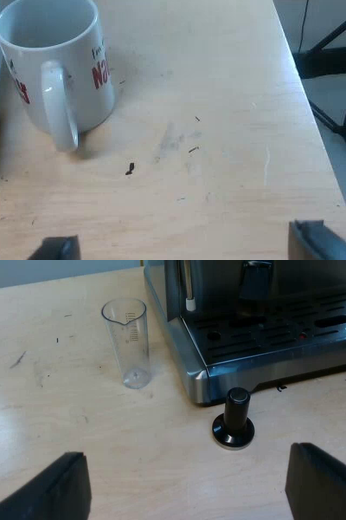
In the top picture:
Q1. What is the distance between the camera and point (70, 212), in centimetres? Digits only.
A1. 40.8

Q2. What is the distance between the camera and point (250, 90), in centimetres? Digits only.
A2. 49.1

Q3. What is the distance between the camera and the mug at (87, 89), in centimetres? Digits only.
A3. 43.9

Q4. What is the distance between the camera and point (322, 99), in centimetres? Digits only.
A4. 151.0

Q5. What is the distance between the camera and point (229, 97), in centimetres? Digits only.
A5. 48.7

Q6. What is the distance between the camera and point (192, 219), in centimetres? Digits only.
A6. 39.7

